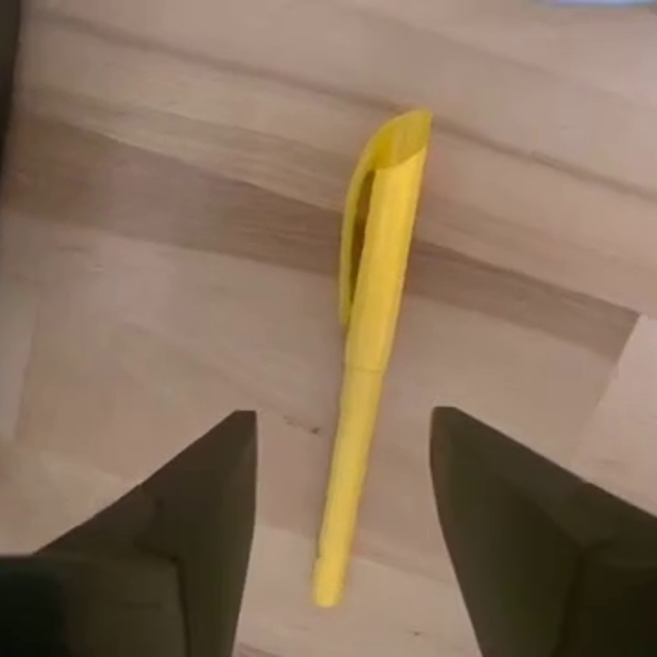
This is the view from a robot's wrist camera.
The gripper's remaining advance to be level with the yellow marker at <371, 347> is 0.04m.
